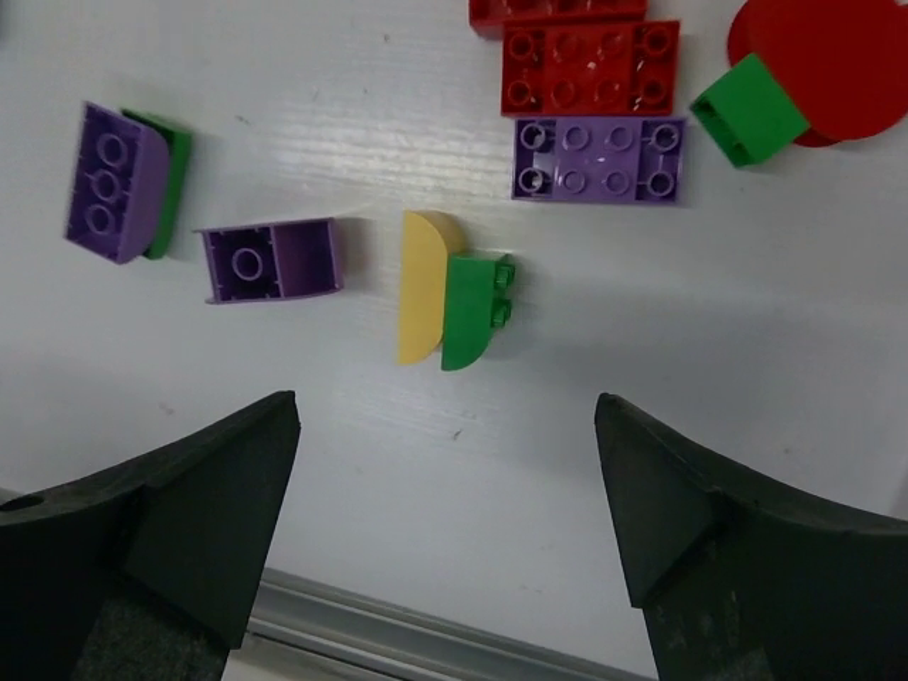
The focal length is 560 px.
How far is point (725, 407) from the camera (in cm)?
24.0
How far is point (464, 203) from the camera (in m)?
0.243
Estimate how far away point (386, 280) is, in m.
0.259
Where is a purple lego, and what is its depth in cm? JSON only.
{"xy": [124, 156], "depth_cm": 23.7}
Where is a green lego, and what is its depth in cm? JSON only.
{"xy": [477, 305], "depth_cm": 22.0}
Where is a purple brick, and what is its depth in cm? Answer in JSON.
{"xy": [281, 261], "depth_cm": 22.2}
